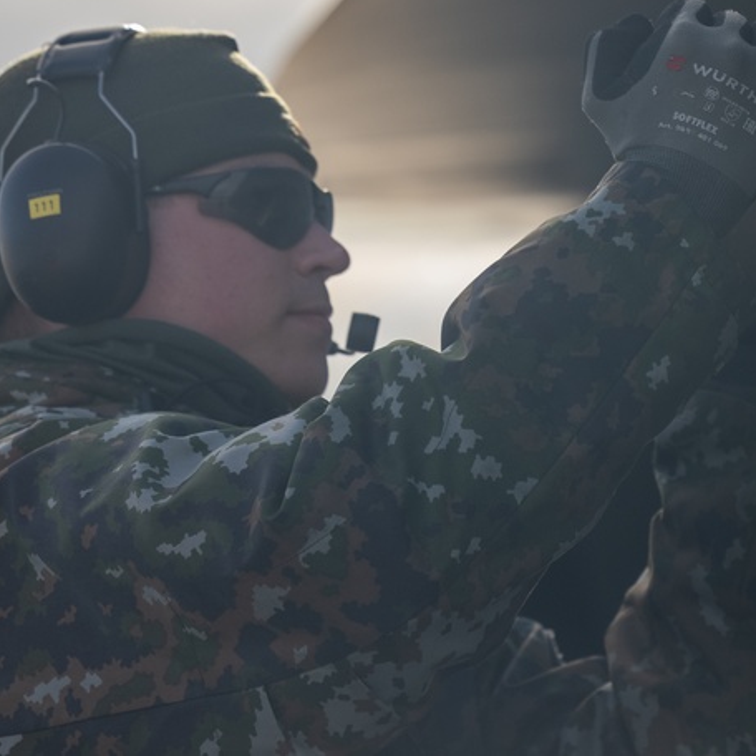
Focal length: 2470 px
The distance between the lens and the black glove @ (705, 100) is 149 centimetres.
A straight line from the black glove @ (705, 100) to the black sunglasses @ (259, 201) would be 43 centimetres long.
